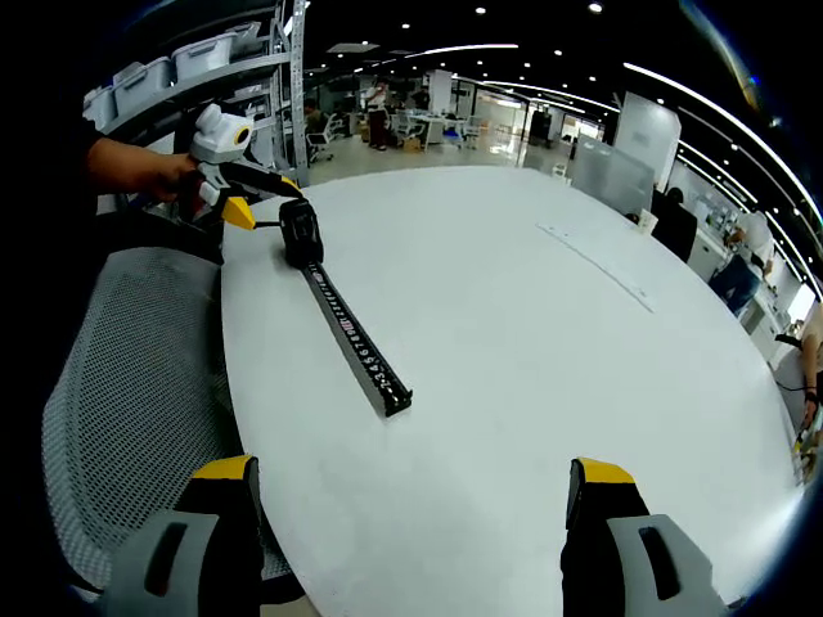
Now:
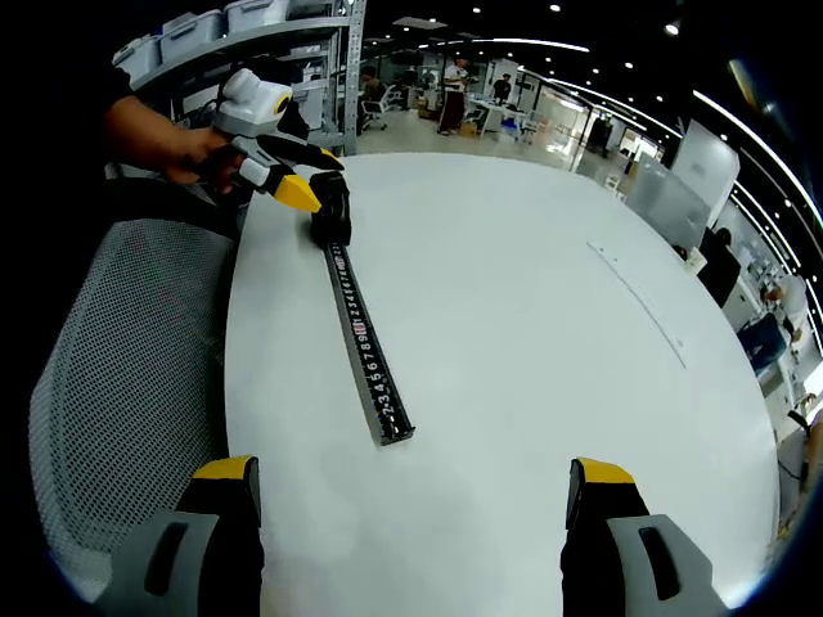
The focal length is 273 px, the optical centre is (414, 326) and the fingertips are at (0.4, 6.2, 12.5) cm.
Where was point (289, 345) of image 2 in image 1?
[286, 350]
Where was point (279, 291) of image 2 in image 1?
[267, 306]
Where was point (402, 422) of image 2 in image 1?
[399, 390]
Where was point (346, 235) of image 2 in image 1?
[319, 254]
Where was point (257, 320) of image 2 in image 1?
[252, 333]
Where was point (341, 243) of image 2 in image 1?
[316, 261]
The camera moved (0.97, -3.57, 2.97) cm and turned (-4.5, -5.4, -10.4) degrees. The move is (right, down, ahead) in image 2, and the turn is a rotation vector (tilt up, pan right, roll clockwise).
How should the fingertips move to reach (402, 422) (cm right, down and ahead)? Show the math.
Match in image 1: (399, 390)
Lens distortion: small
Corrected for the turn = (399, 390) rotated by (4.5, 5.4, 10.4) degrees = (415, 366)
Disparity in y = 366 - 422 = -56 px
Pixels from centre = 366 - 326 = 40 px
Depth = (focal length * move down - pixels from centre * move ahead) / disparity = (273 * (-3.57) - 40 * 2.97) / (-56) = (-974.61 - 118.8) / (-56) = -1093.41 / (-56) = 19.5 cm
Right of the camera: about -0.9 cm
Down from the camera: about 7.2 cm
Offset = (right, down, depth) - fingertips = (-0.9, 7.2, 19.5) - (0.4, 6.2, 12.5) = (-1.3, 1.0, 7.0) cm
Would the fingertips close on that exact spot? no
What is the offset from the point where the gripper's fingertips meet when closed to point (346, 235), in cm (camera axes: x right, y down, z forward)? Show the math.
Match in image 1: (319, 254)
Lens distortion: too large to triangulate
Estimated depth: about 31.1 cm
Right of the camera: about -8.2 cm
Down from the camera: about -11.0 cm
Offset = (right, down, depth) - fingertips = (-8.2, -11.0, 31.1) - (0.4, 6.2, 12.5) = (-8.6, -17.2, 18.6) cm
Would the fingertips close on that exact spot? no
